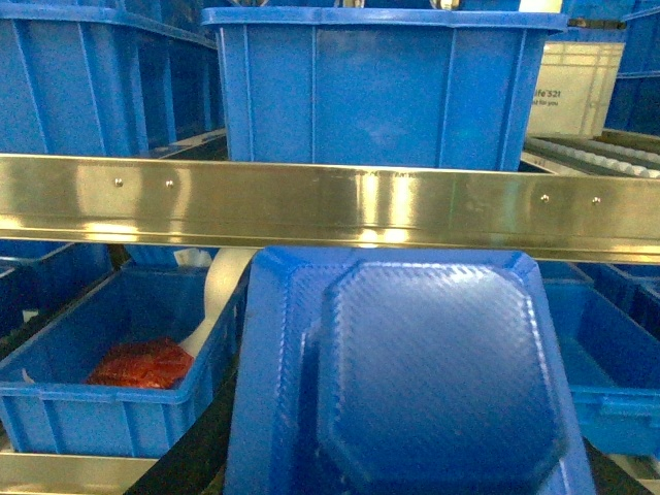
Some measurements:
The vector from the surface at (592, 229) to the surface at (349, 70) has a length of 12 inches.
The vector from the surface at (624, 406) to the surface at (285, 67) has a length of 30 inches.
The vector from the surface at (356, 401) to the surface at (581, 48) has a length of 47 inches.
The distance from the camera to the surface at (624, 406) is 28 inches.
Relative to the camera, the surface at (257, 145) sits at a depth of 17 inches.
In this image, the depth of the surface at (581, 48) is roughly 38 inches.
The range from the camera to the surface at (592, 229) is 18 inches.
